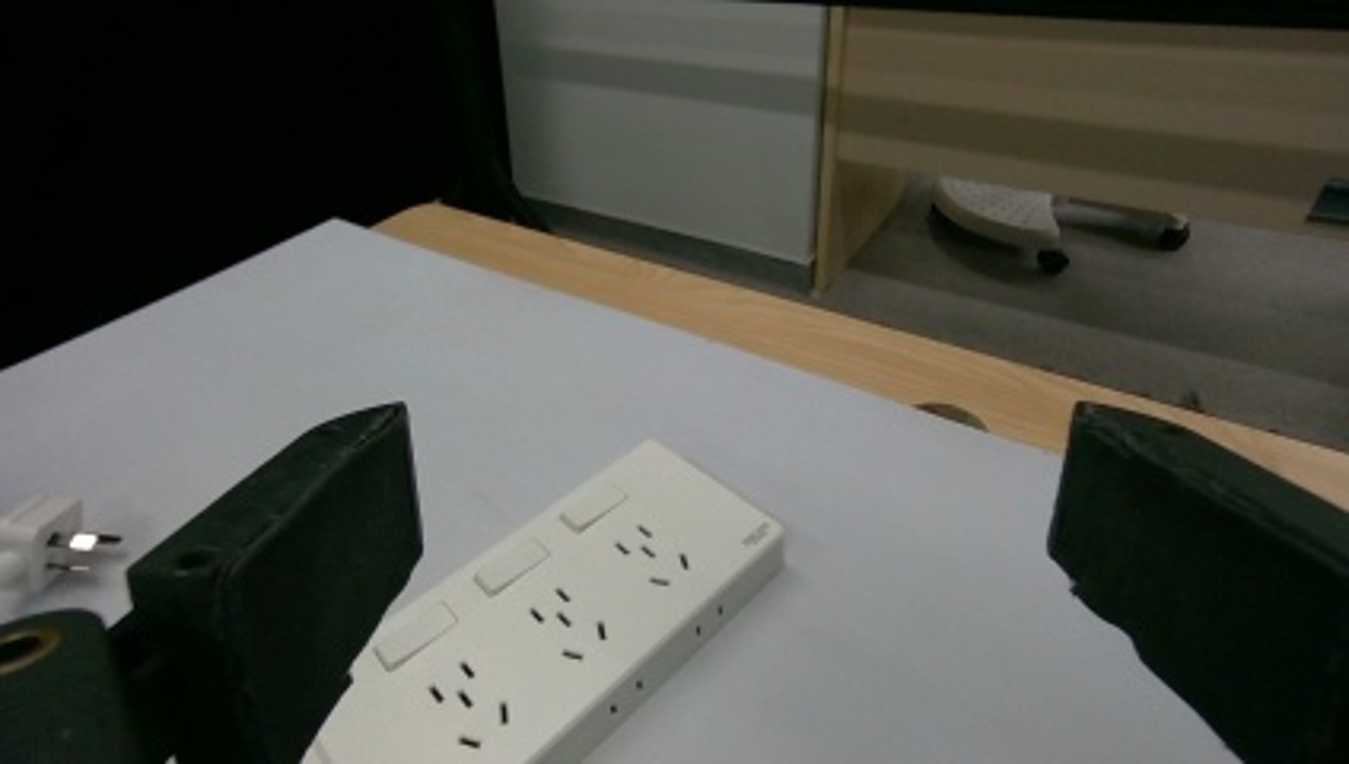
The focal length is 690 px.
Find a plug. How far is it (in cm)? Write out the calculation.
Position in the image: (42, 542)
Opposite edges: (32, 498), (64, 571)
Size in pixels = √((64 - 32)² + (571 - 498)²) = 80 px
Real size ≈ 3.6 cm
Depth = focal length × real size / size in pixels = 690 × 3.6 / 80 = 31.1 cm
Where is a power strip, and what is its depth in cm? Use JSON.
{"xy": [504, 673], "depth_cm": 24.7}
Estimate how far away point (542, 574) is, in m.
0.280
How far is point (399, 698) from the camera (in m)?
0.242
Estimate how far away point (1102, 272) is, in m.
1.661
